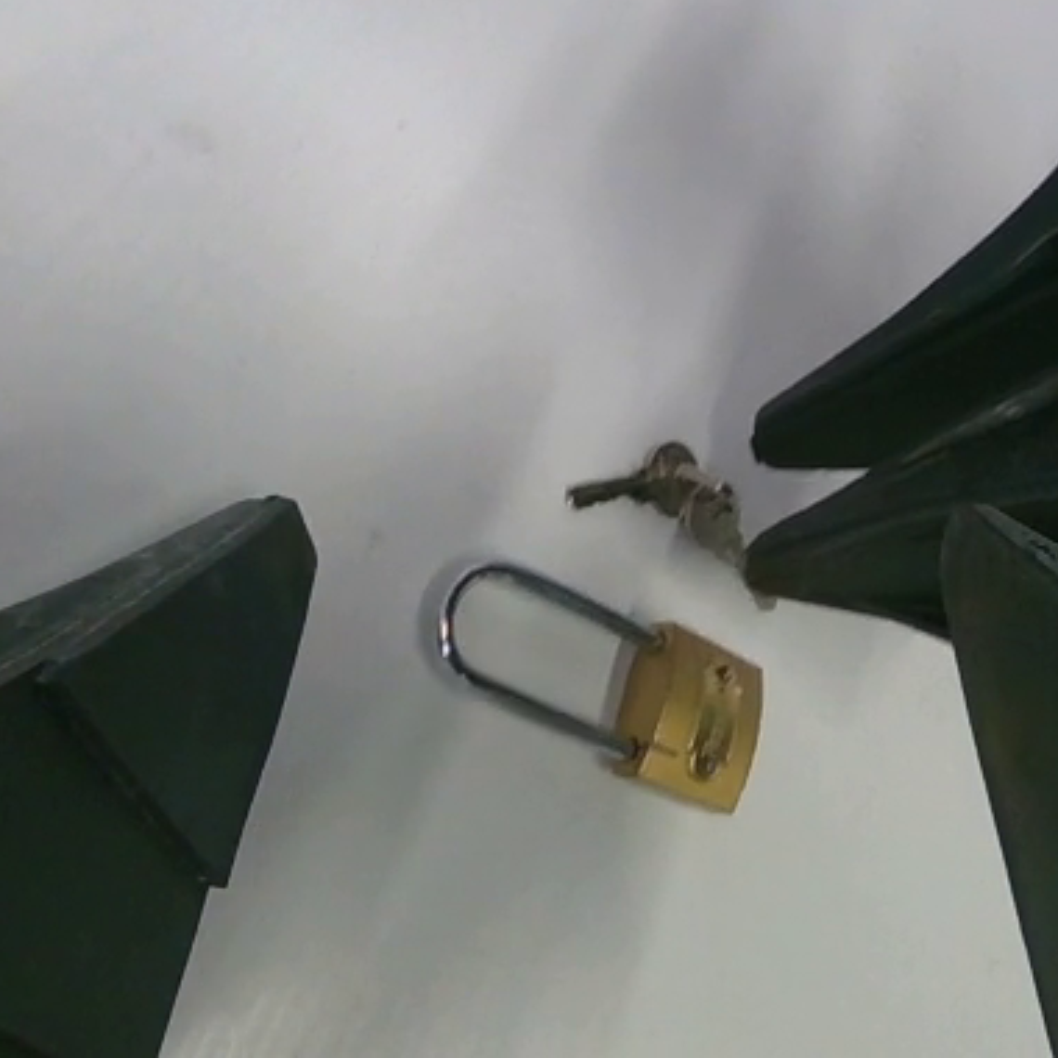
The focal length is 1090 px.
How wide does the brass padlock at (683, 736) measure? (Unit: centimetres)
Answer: roughly 2.4 centimeters
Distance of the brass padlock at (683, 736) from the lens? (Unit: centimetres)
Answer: roughly 20.0 centimeters
